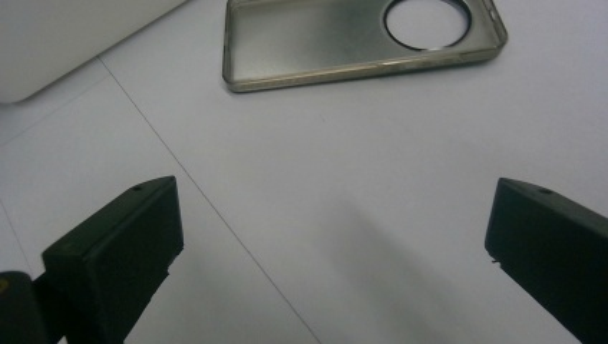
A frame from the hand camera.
Compared with the surface at (382, 164), is the surface at (485, 281) closer to the camera? Format: JSON
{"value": true}

please estimate depth for the surface at (442, 93)
Use cm. A rough figure will do. Format: JSON
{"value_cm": 17}

Can you see whether the surface at (389, 304) or the surface at (159, 211) is farther from the camera? Format: JSON
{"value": "surface at (389, 304)"}

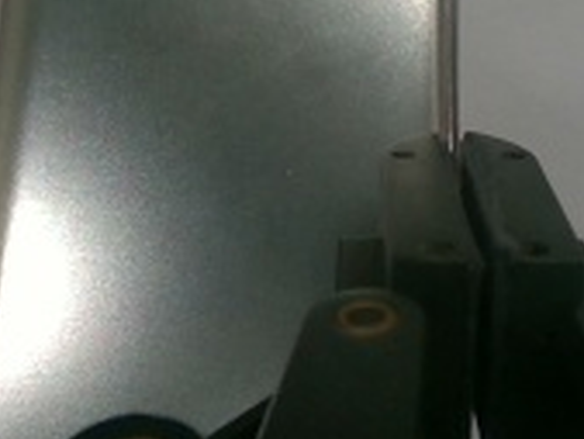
please estimate depth for the surface at (95, 222)
Use cm. A rough figure will do. Format: JSON
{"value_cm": 12}

